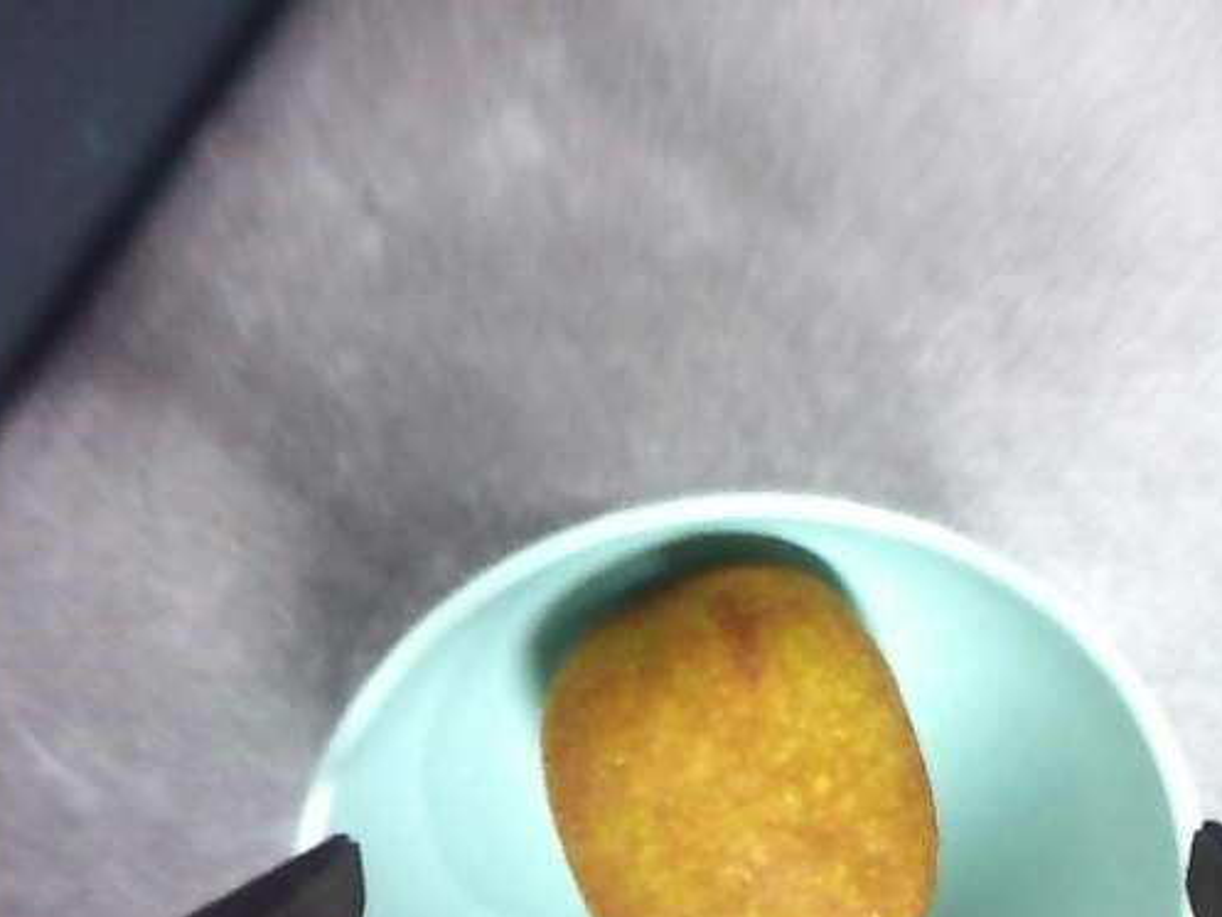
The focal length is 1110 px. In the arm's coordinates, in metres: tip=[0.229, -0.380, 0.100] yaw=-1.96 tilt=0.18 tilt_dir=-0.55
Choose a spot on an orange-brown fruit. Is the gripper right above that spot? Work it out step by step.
Orange-brown fruit: pixel (738, 773)
Spot straight below the gripper: (781, 760)
Offset right in the image ≈ -0.006 m
Offset up in the image ≈ -0.001 m
Image right, in the arm's axes = (cos(yaw), sin(yaw)) = (cos(-1.96), sin(-1.96)) = (-0.379, -0.925)
Image up, in the arm's axes = (-sin(yaw), cos(yaw)) = (0.925, -0.379)
Move = offset right · image right + offset up · image up = -0.006 · (-0.379, -0.925) + (-0.001) · (0.925, -0.379) = (0.001, 0.006) m
Target = tip + move = (0.229, -0.380) + (0.001, 0.006) = (0.230, -0.374) m
Distance to move = √(0.001² + 0.006²) = 0.006 m
Lined up (within 0.02 m)? 0.006 < 0.02, so yes
